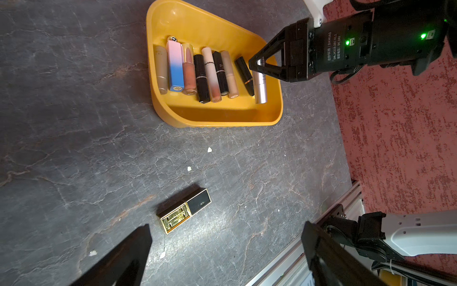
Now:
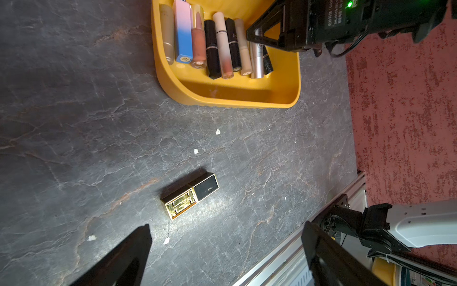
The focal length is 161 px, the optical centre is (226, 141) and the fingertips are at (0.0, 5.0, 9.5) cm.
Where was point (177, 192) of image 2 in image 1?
[172, 208]
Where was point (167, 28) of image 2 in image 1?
[161, 64]
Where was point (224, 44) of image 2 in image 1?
[212, 73]
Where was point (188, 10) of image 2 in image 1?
[179, 48]
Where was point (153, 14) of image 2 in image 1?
[148, 54]
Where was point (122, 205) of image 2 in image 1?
[121, 221]
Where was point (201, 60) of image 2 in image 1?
[192, 88]
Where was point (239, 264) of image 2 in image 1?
[235, 278]
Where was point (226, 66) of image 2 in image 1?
[214, 92]
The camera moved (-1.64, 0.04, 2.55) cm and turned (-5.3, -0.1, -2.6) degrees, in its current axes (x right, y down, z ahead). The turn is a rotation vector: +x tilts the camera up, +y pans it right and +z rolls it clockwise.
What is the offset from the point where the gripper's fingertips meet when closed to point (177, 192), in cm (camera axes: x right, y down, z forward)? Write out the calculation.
Match in image 1: (172, 208)
Lens distortion: small
With the camera's turn undone = (172, 208) rotated by (5.3, 0.1, 2.6) degrees = (171, 189)
Shift in x = 171 - 177 = -6 px, too small to triangulate
Estimated depth ≈ 21.0 cm
Right of the camera ≈ -6.4 cm
Down from the camera ≈ 6.2 cm
From the fingertips = (right, down, depth) - fingertips = (-6.4, 6.2, 21.0) - (0.0, 5.0, 9.5) = (-6.4, 1.2, 11.5) cm
Would the fingertips close on that exact spot? no
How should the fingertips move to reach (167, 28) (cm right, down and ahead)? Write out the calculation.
Match in image 1: (161, 64)
Lens distortion: small, but non-square pixels can throw off triangulation
Estimated depth ≈ 20.1 cm
Right of the camera ≈ -7.5 cm
Down from the camera ≈ -13.3 cm
From the fingertips = (right, down, depth) - fingertips = (-7.5, -13.3, 20.1) - (0.0, 5.0, 9.5) = (-7.5, -18.3, 10.6) cm
Would the fingertips close on that exact spot? no
